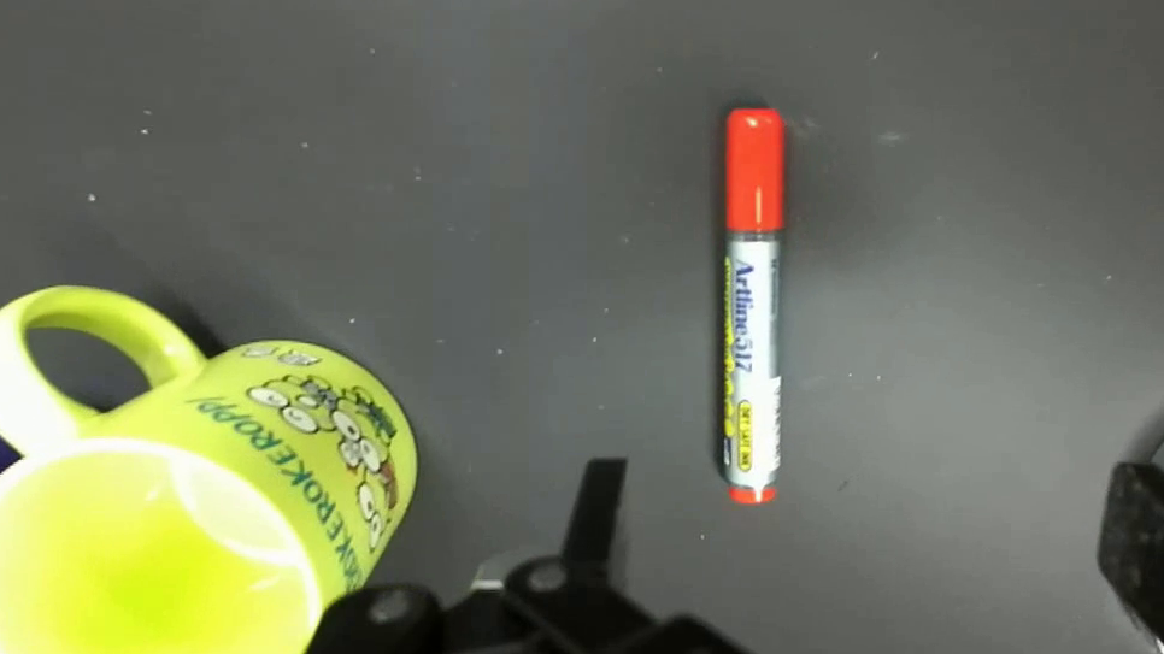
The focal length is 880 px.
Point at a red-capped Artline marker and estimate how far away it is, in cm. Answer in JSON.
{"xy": [753, 146], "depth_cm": 27.0}
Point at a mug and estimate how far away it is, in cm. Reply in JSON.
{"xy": [190, 513], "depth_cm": 30.4}
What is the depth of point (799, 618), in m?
0.342
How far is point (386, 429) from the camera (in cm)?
29.0
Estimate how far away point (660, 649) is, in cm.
9.3
